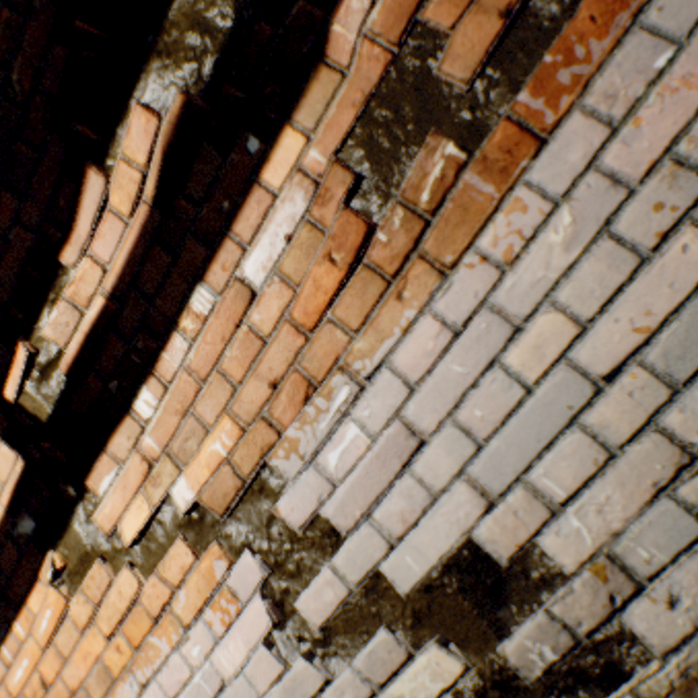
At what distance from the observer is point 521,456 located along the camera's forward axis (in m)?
1.42

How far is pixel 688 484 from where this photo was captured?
1.29m

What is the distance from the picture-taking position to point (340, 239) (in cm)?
153

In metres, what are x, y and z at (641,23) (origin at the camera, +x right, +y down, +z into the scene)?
(0.50, -0.57, 1.29)

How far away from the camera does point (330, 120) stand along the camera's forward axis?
155 centimetres

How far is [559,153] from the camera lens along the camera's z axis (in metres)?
1.36

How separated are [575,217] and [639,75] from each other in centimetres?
26

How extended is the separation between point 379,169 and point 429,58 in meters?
0.24

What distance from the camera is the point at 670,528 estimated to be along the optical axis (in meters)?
1.31

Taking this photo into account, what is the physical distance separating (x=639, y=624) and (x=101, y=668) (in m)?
1.60

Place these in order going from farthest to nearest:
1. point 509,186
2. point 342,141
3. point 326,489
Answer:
point 326,489, point 342,141, point 509,186

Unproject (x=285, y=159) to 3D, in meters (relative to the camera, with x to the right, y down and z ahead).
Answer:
(-0.16, -0.46, 1.61)

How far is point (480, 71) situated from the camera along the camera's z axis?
1385 mm

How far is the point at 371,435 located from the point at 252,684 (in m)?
0.80

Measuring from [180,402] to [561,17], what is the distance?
125 cm

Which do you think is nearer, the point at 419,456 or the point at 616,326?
the point at 616,326

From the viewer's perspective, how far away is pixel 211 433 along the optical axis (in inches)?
69.3

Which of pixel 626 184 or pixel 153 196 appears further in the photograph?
pixel 153 196

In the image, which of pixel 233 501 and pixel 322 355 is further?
pixel 233 501

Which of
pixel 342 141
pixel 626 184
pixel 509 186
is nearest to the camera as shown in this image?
pixel 626 184

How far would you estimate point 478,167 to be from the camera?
139cm

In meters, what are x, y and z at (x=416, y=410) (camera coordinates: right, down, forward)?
(0.14, 0.14, 1.51)

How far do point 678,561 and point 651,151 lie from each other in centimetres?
73
